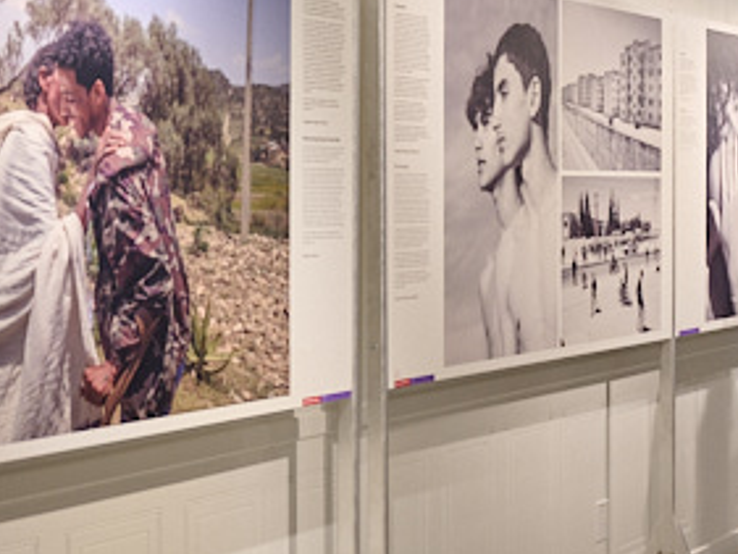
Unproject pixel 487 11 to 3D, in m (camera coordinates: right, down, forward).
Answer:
(0.37, -0.84, 4.97)

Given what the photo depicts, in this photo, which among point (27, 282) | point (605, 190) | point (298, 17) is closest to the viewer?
point (27, 282)

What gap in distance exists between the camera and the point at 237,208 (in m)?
4.10

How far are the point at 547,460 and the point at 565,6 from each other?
1656 mm

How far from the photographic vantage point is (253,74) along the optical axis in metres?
4.13

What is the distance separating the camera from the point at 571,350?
18.2ft

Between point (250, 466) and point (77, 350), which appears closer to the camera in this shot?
point (77, 350)

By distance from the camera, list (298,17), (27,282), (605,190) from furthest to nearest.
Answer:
(605,190) > (298,17) > (27,282)

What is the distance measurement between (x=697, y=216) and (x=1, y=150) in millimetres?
3491

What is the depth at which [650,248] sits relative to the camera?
19.6 ft

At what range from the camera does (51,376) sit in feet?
11.9

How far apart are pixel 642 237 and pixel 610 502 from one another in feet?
3.58

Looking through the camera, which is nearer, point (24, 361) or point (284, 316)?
point (24, 361)

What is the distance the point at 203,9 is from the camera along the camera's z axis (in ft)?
13.1

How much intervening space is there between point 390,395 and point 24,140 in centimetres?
185

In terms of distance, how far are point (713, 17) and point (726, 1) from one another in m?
0.21

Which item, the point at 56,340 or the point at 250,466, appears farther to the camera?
the point at 250,466

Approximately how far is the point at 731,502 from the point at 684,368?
0.80m

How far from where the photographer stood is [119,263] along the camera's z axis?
12.4ft

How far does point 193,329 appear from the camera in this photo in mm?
4009

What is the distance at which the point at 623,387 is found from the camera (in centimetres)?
629

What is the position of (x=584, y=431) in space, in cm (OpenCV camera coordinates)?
(82, 59, 602)

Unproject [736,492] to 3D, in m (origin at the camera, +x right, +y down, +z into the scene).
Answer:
(1.70, 1.00, 7.23)
